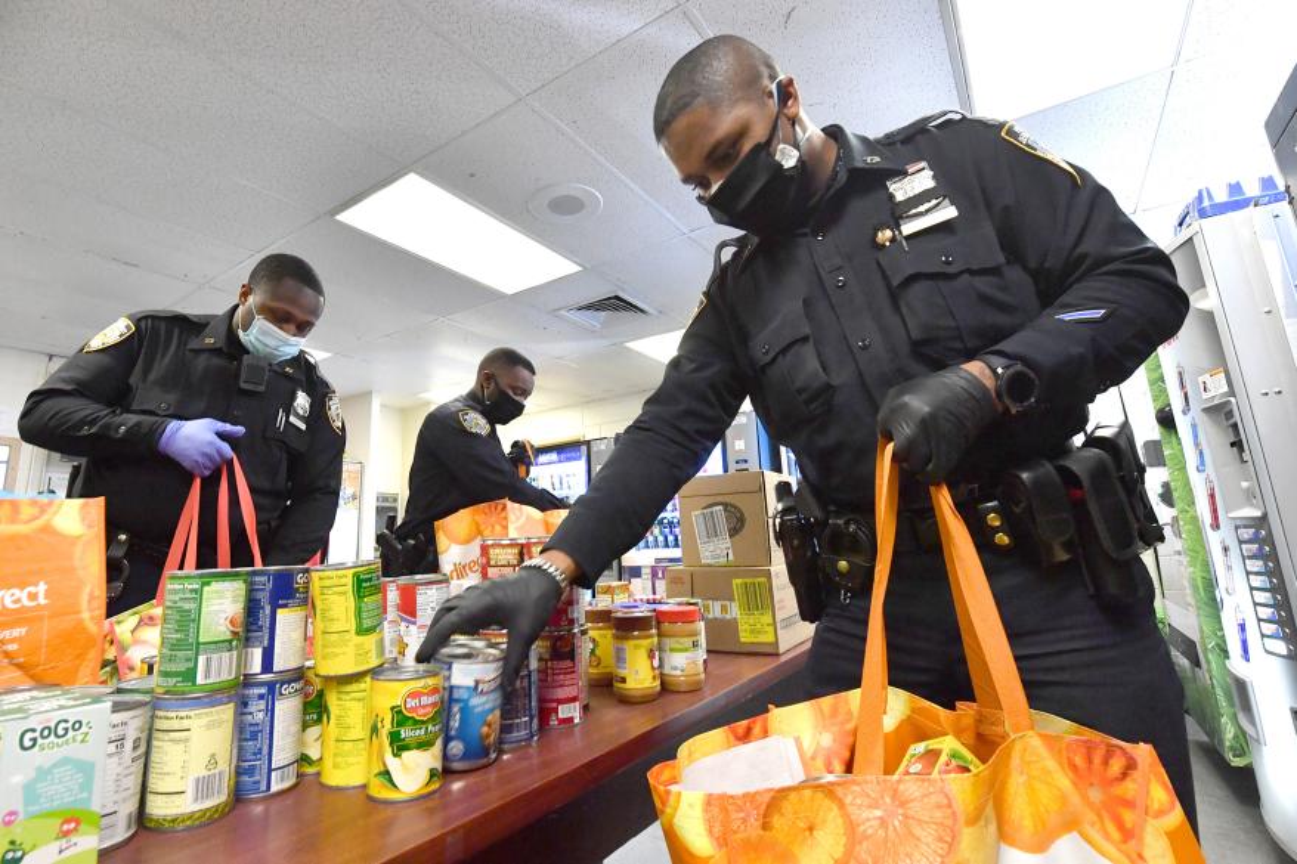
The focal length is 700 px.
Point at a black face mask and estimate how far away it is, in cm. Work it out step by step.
Position in the image: (765, 188)
Opposite edges: (743, 229), (795, 130)
Apparent size = sqrt((795 - 743)^2 + (229 - 130)^2) = 112 px
Actual size ≈ 15.1 cm
Distance = focal length * actual size / apparent size = 700 * 15.1 / 112 = 94.4 cm
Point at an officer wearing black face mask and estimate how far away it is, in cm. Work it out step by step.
Position in the image: (909, 356)
Opposite edges: (696, 49), (1186, 811)
Apparent size = sqrt((1186 - 696)^2 + (811 - 49)^2) = 906 px
Actual size ≈ 108.8 cm
Distance = focal length * actual size / apparent size = 700 * 108.8 / 906 = 84.1 cm
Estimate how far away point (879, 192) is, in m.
0.935
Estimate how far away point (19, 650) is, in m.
0.740
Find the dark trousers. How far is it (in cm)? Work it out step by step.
Position in the image: (1040, 641)
Opposite edges: (827, 603), (1182, 691)
Apparent size = sqrt((1182 - 827)^2 + (691 - 603)^2) = 366 px
Actual size ≈ 38.2 cm
Distance = focal length * actual size / apparent size = 700 * 38.2 / 366 = 73.1 cm
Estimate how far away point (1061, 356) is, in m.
0.718
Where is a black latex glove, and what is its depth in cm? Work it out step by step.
Position in the image: (498, 610)
Opposite edges: (415, 655), (562, 592)
Apparent size = sqrt((562 - 415)^2 + (655 - 592)^2) = 160 px
Actual size ≈ 17.7 cm
Distance = focal length * actual size / apparent size = 700 * 17.7 / 160 = 77.4 cm
